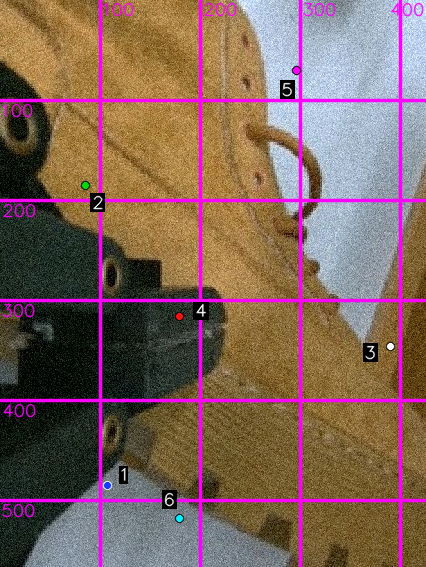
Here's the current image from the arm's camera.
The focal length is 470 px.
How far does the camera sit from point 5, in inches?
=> 12.3 inches.
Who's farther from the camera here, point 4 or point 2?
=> Point 2.
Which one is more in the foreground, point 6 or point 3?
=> Point 6.
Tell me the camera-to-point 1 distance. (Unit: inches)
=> 7.7 inches.
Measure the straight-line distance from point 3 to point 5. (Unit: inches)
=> 7.5 inches.
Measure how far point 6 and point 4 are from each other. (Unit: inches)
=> 5.9 inches.
